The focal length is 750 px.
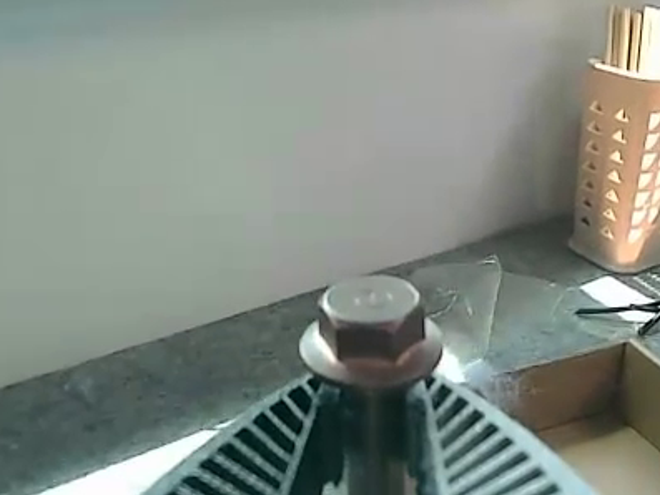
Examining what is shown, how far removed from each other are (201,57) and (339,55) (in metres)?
0.103

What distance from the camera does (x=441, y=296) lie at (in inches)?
22.03

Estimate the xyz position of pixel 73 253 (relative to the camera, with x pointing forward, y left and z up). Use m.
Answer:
(0.490, 0.162, -0.004)

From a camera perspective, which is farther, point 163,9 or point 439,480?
point 163,9

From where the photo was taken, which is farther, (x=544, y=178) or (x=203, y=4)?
(x=544, y=178)

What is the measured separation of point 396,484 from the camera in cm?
11.8

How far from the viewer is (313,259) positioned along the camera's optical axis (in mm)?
586

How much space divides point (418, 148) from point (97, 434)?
32.1cm

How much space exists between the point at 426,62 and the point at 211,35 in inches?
6.88

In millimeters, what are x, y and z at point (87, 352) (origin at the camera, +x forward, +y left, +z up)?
(517, 163, -71)

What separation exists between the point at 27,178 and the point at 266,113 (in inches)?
6.27

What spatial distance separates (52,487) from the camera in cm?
41.5

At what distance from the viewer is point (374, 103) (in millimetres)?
569

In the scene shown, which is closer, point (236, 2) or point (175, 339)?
point (236, 2)

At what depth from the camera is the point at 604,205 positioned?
2.052ft

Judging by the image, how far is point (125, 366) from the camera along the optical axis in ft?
1.697

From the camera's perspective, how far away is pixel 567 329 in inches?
20.80

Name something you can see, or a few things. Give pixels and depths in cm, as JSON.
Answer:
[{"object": "beige perforated holder", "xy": [657, 158], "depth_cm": 59.1}, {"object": "copper bolt", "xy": [374, 338], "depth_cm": 10.6}]
